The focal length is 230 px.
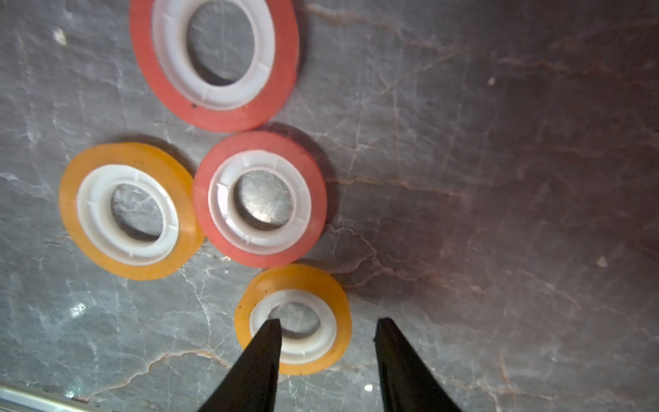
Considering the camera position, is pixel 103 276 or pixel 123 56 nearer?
pixel 123 56

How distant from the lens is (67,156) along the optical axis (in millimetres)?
94

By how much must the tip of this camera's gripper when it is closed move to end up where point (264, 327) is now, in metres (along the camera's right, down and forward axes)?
(-0.023, -0.007, -0.008)

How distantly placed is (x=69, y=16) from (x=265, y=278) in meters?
0.11

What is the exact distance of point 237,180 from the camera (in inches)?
3.56

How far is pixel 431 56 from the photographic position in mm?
83

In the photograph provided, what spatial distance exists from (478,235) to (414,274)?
0.105 ft

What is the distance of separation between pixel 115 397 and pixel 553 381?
0.798ft

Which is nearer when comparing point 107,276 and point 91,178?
point 91,178

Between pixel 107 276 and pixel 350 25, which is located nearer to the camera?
pixel 350 25

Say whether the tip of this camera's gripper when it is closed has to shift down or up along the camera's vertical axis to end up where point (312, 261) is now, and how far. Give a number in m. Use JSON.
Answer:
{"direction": "up", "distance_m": 0.025}

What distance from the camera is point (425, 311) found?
0.11 meters

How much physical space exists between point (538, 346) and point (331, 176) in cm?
13.5

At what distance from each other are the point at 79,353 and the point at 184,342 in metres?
0.06

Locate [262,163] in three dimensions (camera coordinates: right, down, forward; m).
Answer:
(-0.024, -0.013, 0.087)

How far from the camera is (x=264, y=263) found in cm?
9.7

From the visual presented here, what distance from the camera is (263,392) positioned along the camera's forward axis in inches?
2.91

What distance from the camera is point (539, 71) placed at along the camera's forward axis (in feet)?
0.28

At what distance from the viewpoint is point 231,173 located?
0.289 ft

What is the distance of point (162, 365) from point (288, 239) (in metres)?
0.10

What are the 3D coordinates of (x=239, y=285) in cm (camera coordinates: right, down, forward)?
(-4.1, 3.7, 11.0)

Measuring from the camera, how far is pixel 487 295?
0.11m

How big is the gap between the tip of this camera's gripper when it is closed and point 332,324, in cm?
1.3

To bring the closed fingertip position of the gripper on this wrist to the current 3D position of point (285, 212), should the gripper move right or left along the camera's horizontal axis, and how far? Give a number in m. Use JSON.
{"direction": "left", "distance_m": 0.018}

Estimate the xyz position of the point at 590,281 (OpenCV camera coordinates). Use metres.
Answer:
(0.124, 0.035, 0.108)
